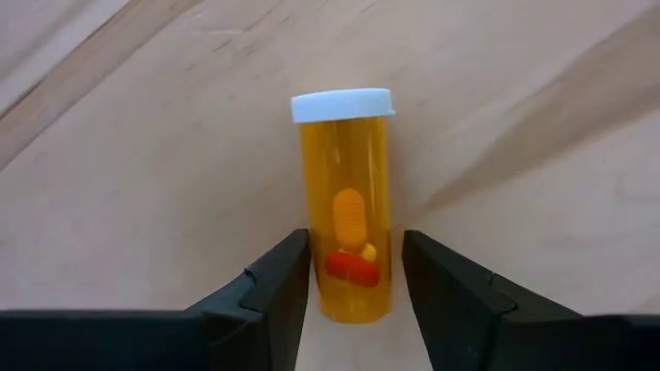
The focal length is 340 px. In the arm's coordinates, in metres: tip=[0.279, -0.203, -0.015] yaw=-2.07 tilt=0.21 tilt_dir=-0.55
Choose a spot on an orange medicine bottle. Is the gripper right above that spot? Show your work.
Orange medicine bottle: at (345, 210)
Going straight down, the gripper lands at: (363, 246)
Error right in the picture: about -0.006 m
Error up in the picture: about 0.016 m
Picture right, in the arm's axes = (cos(yaw), sin(yaw)) = (cos(-2.07), sin(-2.07)) = (-0.479, -0.878)
Picture up, in the arm's axes = (-sin(yaw), cos(yaw)) = (0.878, -0.479)
Move = error right * picture right + error up * picture up = -0.006 * (-0.479, -0.878) + 0.016 * (0.878, -0.479) = (0.017, -0.002) m
Goal = tip + move = (0.279, -0.203) + (0.017, -0.002) = (0.296, -0.205) m
Distance to move = sqrt(0.017^2 + (-0.002)^2) = 0.017 m
Lined up (within 0.02 m)? 0.017 < 0.02, so yes
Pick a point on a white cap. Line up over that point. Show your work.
White cap: at (342, 105)
Going straight down, the gripper lands at: (363, 246)
Error right in the picture: about -0.008 m
Error up in the picture: about 0.044 m
Picture right, in the arm's axes = (cos(yaw), sin(yaw)) = (cos(-2.07), sin(-2.07)) = (-0.479, -0.878)
Picture up, in the arm's axes = (-sin(yaw), cos(yaw)) = (0.878, -0.479)
Move = error right * picture right + error up * picture up = -0.008 * (-0.479, -0.878) + 0.044 * (0.878, -0.479) = (0.042, -0.014) m
Goal = tip + move = (0.279, -0.203) + (0.042, -0.014) = (0.321, -0.217) m
Distance to move = sqrt(0.042^2 + (-0.014)^2) = 0.044 m
Lined up before moving (within 0.02 m)? 0.044 >= 0.02, so no
